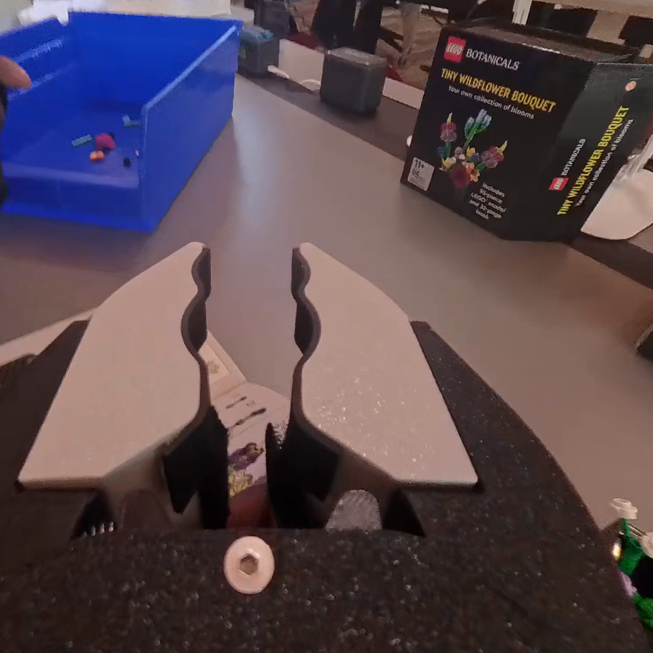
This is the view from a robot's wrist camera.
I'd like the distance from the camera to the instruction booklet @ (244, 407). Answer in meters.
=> Approximately 0.224 m.
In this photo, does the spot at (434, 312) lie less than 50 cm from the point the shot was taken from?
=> Yes
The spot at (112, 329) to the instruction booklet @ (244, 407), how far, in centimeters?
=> Best guess: 14.4 cm.
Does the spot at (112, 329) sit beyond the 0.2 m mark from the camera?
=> No
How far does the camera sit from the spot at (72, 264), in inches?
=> It's about 10.8 in away.
